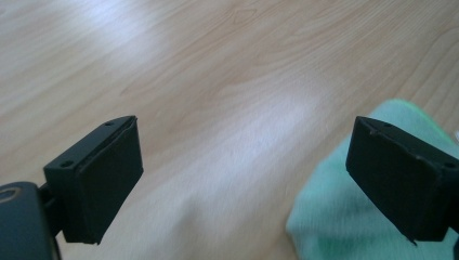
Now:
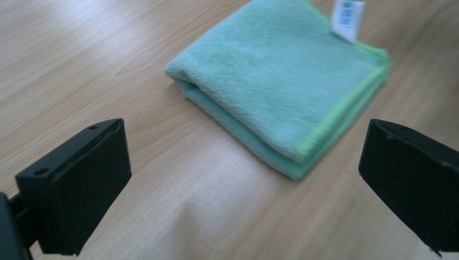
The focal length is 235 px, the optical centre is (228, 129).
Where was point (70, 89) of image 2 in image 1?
[72, 107]
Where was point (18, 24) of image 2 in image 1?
[25, 32]
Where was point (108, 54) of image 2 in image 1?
[113, 71]
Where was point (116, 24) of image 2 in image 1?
[122, 37]
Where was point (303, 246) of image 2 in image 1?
out of view
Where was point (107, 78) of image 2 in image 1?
[110, 97]
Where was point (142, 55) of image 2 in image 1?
[147, 74]
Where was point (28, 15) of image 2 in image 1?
[35, 23]
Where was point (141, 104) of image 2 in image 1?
[143, 128]
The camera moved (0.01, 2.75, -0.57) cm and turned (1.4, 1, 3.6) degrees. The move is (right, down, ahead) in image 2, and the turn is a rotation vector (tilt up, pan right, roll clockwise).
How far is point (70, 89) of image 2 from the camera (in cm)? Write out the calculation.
Match in image 1: (72, 107)
Lens distortion: small
With the camera's turn undone = (72, 107) rotated by (-1.4, -1, -3.6) degrees = (65, 123)
Parallax in y = 123 − 89 = 34 px
Pixels from centre = 123 − 129 = -6 px
Depth = (focal length × move down − pixels from centre × move ahead) ÷ parallax = (235 × 2.75 − (-6) × (-0.57)) ÷ 34 = (646.25 − 3.42) ÷ 34 = 642.83 ÷ 34 = 18.9 cm
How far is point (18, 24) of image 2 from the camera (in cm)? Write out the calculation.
Match in image 1: (25, 32)
Lens distortion: small
With the camera's turn undone = (25, 32) rotated by (-1.4, -1, -3.6) degrees = (14, 50)
Parallax in y = 50 − 24 = 26 px
Pixels from centre = 50 − 129 = -79 px
Depth = (focal length × move down − pixels from centre × move ahead) ÷ parallax = (235 × 2.75 − (-79) × (-0.57)) ÷ 26 = (646.25 − 45.03) ÷ 26 = 601.22 ÷ 26 = 23.1 cm
